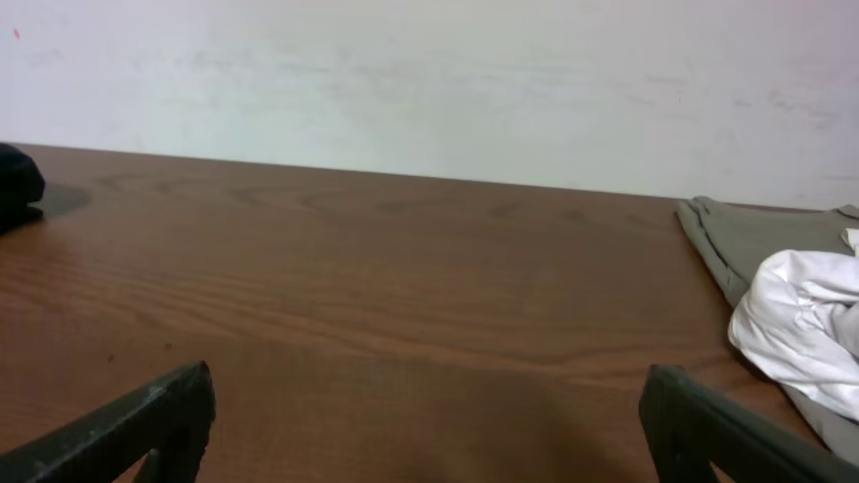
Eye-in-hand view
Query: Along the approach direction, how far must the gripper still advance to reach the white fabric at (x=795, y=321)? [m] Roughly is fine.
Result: Approx. 0.18 meters
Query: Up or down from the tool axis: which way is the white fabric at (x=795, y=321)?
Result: Down
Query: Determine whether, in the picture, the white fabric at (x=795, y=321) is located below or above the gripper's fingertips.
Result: Above
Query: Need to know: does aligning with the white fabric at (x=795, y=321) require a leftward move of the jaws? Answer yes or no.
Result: No
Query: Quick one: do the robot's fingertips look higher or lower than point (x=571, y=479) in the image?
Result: Higher
